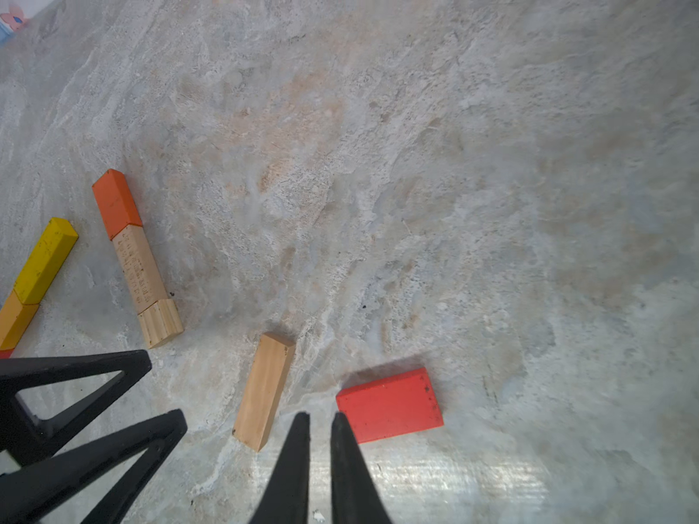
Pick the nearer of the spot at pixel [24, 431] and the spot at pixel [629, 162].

The spot at pixel [24, 431]

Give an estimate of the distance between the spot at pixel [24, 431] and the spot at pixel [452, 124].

301 mm

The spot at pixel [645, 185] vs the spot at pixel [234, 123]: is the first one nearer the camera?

Yes

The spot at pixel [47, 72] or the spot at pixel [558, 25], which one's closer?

The spot at pixel [558, 25]

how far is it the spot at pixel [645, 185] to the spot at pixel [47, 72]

571 mm

